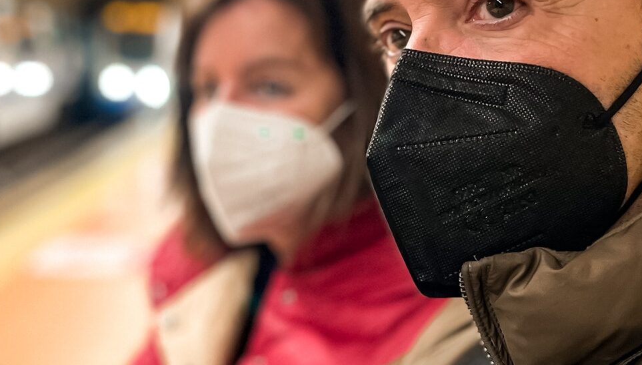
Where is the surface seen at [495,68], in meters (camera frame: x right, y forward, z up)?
(0.21, 1.16, 0.14)

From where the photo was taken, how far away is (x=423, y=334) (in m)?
1.58

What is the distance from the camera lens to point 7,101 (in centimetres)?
1383

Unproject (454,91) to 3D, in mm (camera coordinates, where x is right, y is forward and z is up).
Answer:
(160, 1169, 110)

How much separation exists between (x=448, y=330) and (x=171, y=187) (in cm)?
128

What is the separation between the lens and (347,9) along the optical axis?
2.17 m

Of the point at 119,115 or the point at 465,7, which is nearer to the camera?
the point at 465,7

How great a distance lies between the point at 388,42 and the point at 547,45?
0.26 metres

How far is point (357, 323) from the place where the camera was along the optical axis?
196 centimetres

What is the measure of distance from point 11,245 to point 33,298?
5.04 feet

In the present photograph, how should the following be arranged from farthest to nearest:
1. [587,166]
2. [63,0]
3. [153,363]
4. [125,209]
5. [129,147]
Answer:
[63,0], [129,147], [125,209], [153,363], [587,166]

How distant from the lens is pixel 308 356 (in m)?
1.98

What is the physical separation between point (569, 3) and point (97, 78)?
780 inches

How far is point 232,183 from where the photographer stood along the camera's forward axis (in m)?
2.20

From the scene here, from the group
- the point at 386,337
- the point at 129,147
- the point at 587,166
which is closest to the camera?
the point at 587,166

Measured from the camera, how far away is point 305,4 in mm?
2181

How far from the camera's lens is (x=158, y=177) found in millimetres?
9597

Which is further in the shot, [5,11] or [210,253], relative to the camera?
[5,11]

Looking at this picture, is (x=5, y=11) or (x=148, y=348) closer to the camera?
(x=148, y=348)

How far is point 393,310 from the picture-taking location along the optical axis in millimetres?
1942

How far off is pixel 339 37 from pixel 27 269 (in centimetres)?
360

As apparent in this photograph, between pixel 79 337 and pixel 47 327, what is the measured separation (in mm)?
229

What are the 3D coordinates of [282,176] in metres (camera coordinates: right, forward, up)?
(-0.09, 2.15, 0.01)
